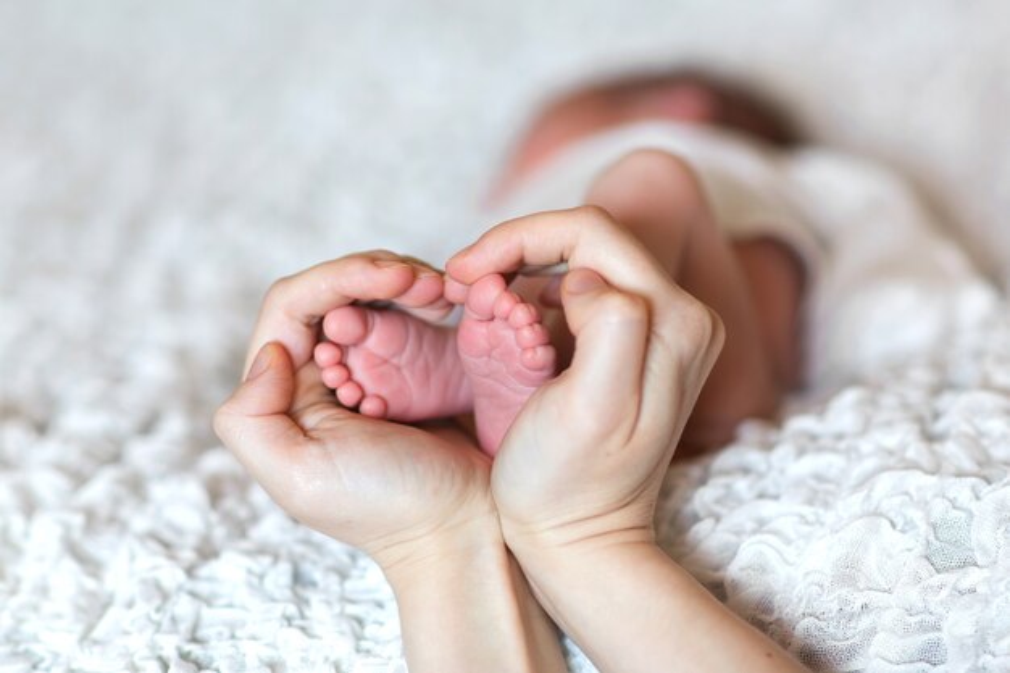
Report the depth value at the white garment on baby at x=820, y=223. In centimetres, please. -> Roughly 105.1 centimetres.
